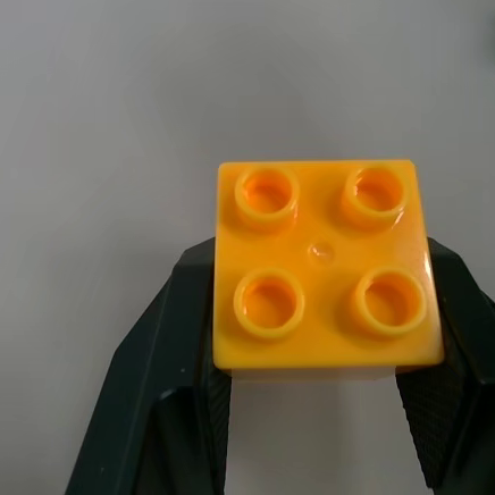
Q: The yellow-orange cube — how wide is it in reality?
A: I'd estimate 3.4 cm.
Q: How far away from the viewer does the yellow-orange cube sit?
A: Looks like 7.1 cm.
